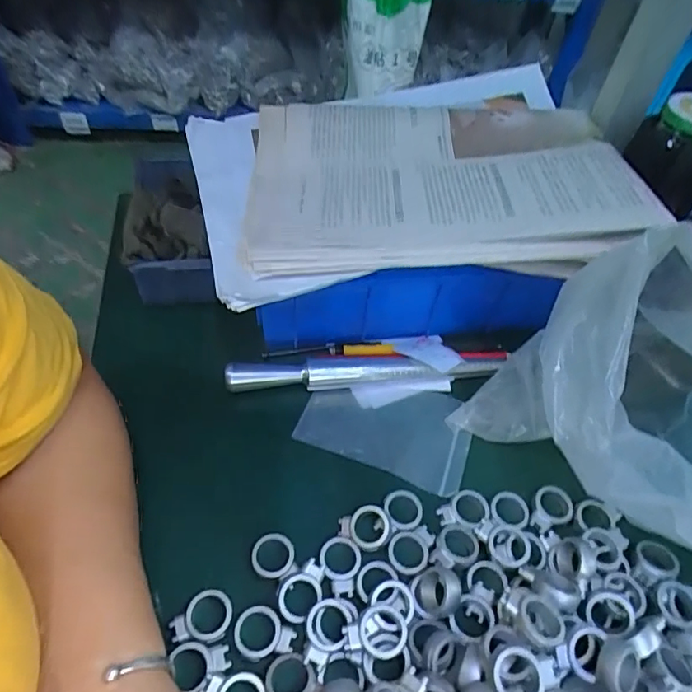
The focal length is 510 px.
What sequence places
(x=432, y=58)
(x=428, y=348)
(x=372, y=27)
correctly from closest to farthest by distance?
1. (x=428, y=348)
2. (x=372, y=27)
3. (x=432, y=58)

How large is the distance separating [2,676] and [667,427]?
39.6 centimetres

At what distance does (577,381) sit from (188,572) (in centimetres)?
26.1

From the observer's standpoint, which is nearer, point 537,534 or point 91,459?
point 91,459

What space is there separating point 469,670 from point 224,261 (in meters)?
0.284

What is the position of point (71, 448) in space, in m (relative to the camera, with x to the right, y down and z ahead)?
(-0.158, 0.059, 0.292)

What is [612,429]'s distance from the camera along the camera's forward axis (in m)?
0.247

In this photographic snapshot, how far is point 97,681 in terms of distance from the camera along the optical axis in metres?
0.223

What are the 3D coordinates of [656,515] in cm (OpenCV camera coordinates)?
(16.8, 9.2, 27.6)

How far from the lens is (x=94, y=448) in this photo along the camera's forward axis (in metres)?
0.303

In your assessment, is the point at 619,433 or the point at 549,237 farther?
the point at 549,237

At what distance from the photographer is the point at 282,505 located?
33.6cm

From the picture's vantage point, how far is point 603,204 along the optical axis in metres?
0.336

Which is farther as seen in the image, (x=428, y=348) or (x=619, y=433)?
(x=428, y=348)

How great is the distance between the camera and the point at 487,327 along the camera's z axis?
430 mm

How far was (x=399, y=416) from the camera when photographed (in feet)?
1.277

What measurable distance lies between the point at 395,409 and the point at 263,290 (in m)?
0.142

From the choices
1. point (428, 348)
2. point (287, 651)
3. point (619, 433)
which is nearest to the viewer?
point (619, 433)

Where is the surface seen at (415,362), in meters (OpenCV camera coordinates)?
(0.055, 0.013, 0.402)

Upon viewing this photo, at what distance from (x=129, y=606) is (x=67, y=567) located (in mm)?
37

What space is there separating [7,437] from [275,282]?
16.9cm

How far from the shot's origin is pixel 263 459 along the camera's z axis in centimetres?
37.1

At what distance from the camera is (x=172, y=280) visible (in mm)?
406
